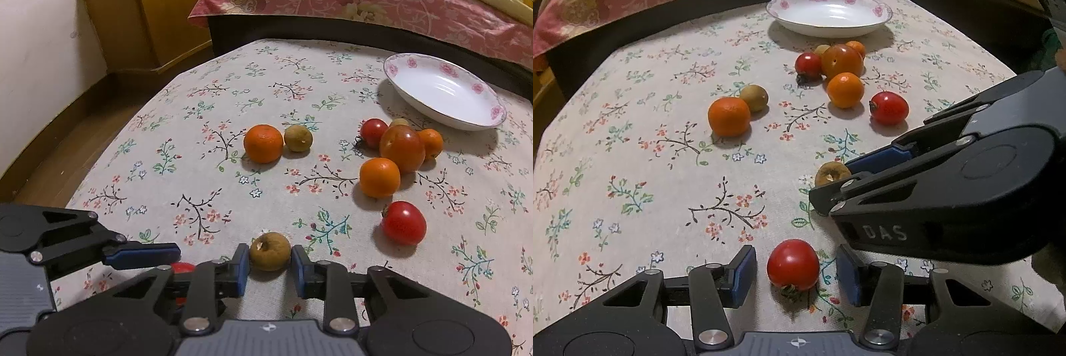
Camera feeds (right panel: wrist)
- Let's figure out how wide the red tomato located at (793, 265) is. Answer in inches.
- 1.1 in
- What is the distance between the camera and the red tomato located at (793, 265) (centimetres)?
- 13.9 cm
